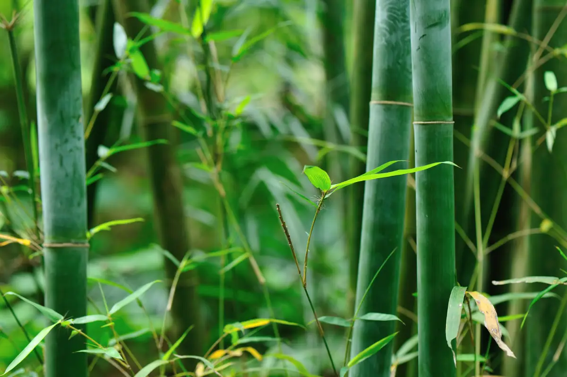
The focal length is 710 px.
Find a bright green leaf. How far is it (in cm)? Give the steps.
Pixel: (454, 315)
Opposite edges: (455, 365), (457, 286)
Size in pixels = √((457 − 455)² + (365 − 286)²) = 79 px
Real size ≈ 9.4 cm
Depth = focal length × real size ÷ size in pixels = 710 × 9.4 ÷ 79 = 84.5 cm
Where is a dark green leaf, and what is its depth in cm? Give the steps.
Pixel: (131, 297)
Opposite edges: (108, 312), (159, 280)
Size in pixels = √((159 − 108)² + (312 − 280)²) = 60 px
Real size ≈ 8.3 cm
Depth = focal length × real size ÷ size in pixels = 710 × 8.3 ÷ 60 = 98.2 cm
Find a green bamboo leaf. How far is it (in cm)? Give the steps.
Pixel: (386, 175)
Opposite edges: (330, 187), (453, 163)
Size in pixels = √((453 − 330)² + (187 − 163)²) = 125 px
Real size ≈ 14.3 cm
Depth = focal length × real size ÷ size in pixels = 710 × 14.3 ÷ 125 = 81.2 cm
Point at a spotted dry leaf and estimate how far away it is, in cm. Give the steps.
Pixel: (491, 320)
Opposite edges: (476, 291), (513, 357)
Size in pixels = √((513 − 476)² + (357 − 291)²) = 76 px
Real size ≈ 9.0 cm
Depth = focal length × real size ÷ size in pixels = 710 × 9.0 ÷ 76 = 84.1 cm
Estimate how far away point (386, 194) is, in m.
0.98
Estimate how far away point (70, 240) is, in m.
1.00
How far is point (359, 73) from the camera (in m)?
1.42
